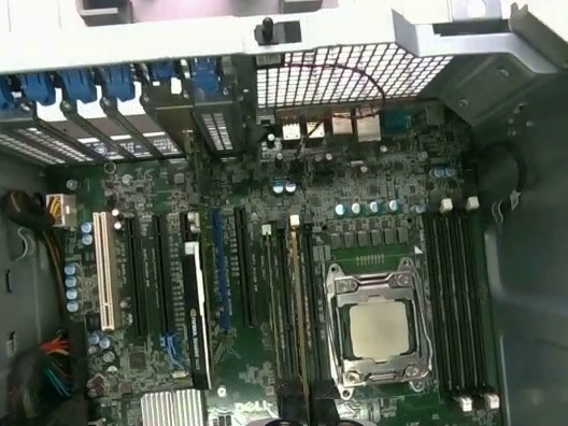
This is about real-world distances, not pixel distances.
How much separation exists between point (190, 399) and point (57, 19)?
1.057ft

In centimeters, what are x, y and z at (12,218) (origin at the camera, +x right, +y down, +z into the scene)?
(-16.6, 0.4, 25.7)

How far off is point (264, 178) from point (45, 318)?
187 millimetres

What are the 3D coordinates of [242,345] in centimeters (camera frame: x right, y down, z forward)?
(-3.1, 10.1, 31.7)

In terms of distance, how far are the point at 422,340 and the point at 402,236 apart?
8.1 centimetres

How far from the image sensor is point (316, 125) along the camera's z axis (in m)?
0.294

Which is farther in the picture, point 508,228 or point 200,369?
point 508,228

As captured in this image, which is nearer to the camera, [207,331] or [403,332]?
[207,331]

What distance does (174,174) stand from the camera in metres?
0.326

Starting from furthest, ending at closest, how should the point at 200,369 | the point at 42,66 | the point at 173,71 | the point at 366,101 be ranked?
the point at 366,101, the point at 200,369, the point at 173,71, the point at 42,66

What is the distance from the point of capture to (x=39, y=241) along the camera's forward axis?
0.985 feet

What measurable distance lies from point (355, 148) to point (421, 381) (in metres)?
0.186

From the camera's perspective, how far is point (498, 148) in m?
0.303

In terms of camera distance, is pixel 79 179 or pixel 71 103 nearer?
pixel 71 103

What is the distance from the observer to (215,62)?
0.201 m

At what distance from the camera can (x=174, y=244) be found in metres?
0.320

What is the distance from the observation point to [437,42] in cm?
20.2

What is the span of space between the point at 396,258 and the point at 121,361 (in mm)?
223

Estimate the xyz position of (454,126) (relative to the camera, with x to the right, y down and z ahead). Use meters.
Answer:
(0.135, -0.069, 0.341)

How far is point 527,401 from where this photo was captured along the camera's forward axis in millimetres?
289

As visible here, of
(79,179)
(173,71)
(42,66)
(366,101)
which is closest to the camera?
(42,66)

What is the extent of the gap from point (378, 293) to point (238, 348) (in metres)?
0.114

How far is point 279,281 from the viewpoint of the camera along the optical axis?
0.321 metres
